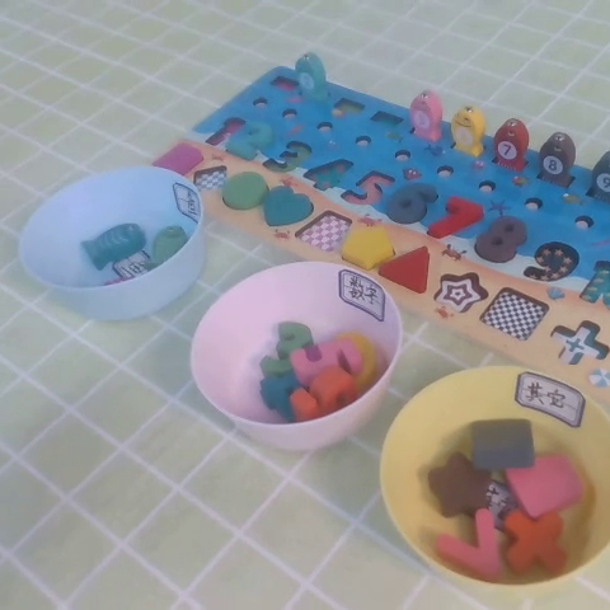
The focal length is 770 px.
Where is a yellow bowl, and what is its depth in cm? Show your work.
Location: (571, 425)
Endpoints: (466, 580), (543, 376)
Size in the image = √((543 − 466)² + (580 − 376)²) = 218 px
True size ≈ 11.0 cm
Depth = focal length × true size / size in the image = 770 × 11.0 / 218 = 38.9 cm
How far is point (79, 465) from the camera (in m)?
0.445
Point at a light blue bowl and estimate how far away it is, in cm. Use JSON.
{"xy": [153, 197], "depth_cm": 55.2}
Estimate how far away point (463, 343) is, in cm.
47.6
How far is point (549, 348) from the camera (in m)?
0.467
